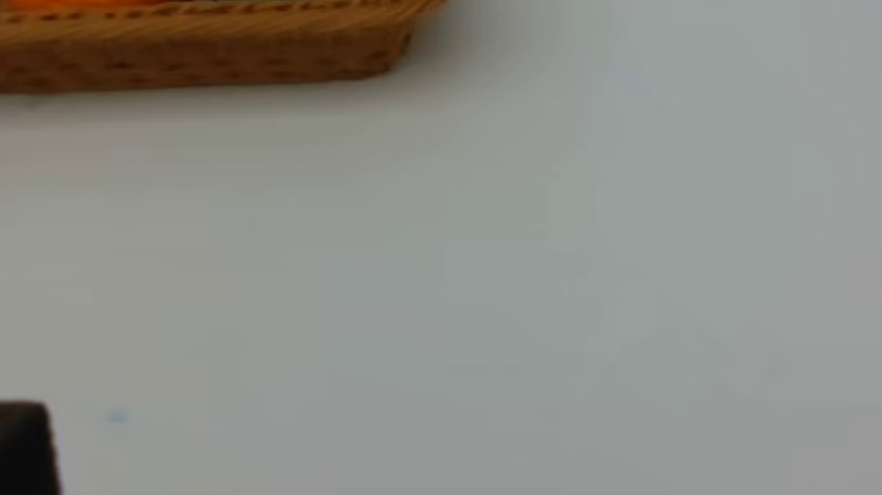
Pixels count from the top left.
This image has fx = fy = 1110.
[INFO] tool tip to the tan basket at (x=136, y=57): 17.1 inches
